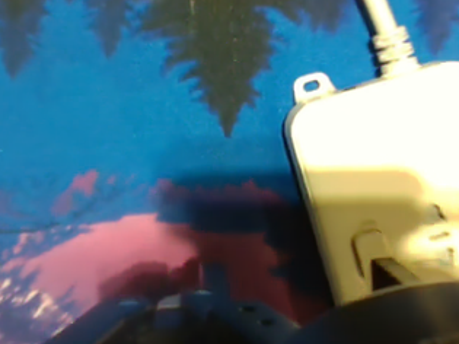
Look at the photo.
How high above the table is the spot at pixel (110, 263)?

0.0 centimetres

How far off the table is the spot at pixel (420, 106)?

2.7 centimetres

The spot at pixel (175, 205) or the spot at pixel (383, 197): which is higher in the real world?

The spot at pixel (383, 197)

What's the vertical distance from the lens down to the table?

26.7 centimetres

